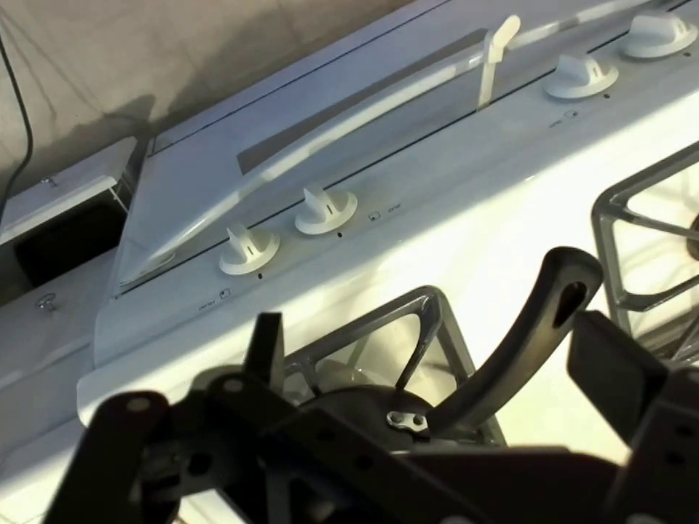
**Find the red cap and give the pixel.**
I can't tell, because I don't see any red cap.

**For this image, determine the depth of the surface at (119, 348). Measure in mm. No need to be exact. Reply in plain English.**
It's roughly 453 millimetres from the lens.

**I'd like to know the distance between the surface at (225, 297) and the black pot located at (514, 348). Measure in mm. No need to be exact. Reply in plain English.**
245 millimetres

**Please report the distance between the lens and the surface at (451, 64). Measure in mm. No need to be exact. Reply in plain English.**
Approximately 539 millimetres.

